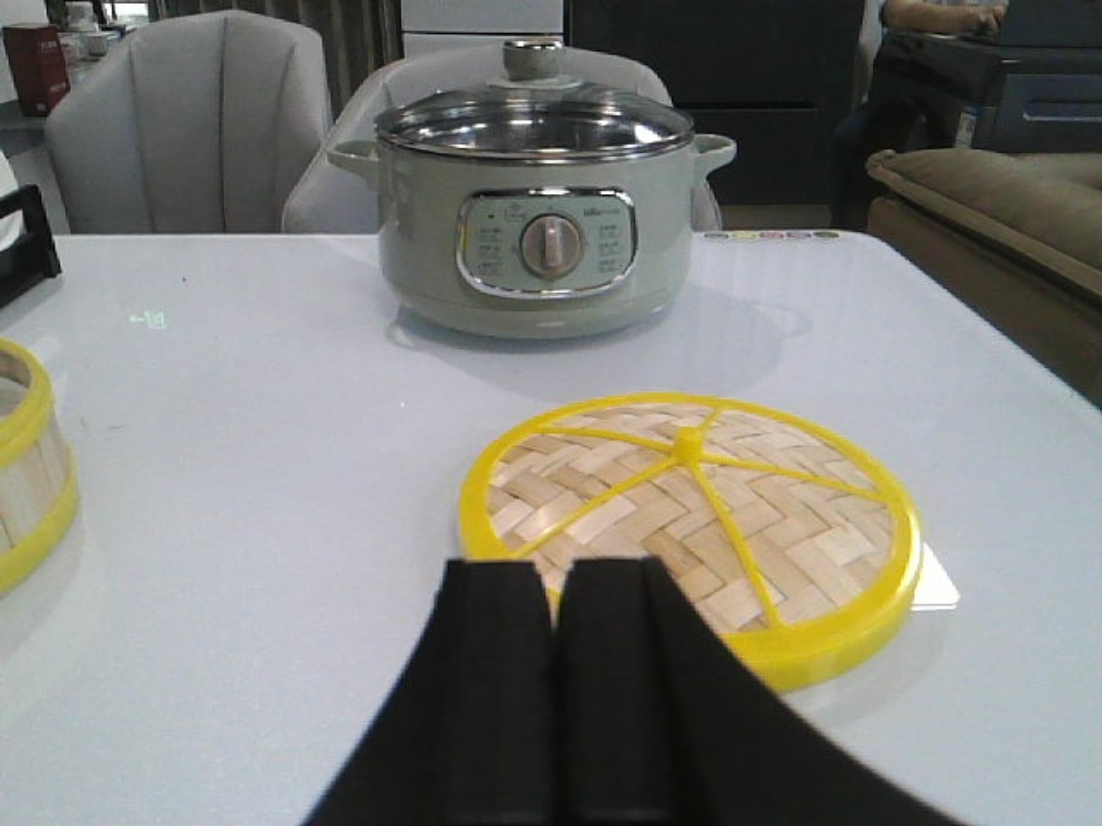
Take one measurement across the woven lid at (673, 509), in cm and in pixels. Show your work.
Actual span: about 21.4 cm
Opposite edges: (496, 441), (909, 600)
Span in the image = sqrt((909 - 496)^2 + (600 - 441)^2) = 443 px
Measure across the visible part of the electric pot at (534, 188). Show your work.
Actual span: about 25.6 cm
Opposite edges: (377, 117), (680, 284)
Span in the image = sqrt((680 - 377)^2 + (284 - 117)^2) = 346 px
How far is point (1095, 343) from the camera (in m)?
1.07
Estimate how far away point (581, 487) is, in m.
0.40
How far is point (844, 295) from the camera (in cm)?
72.7
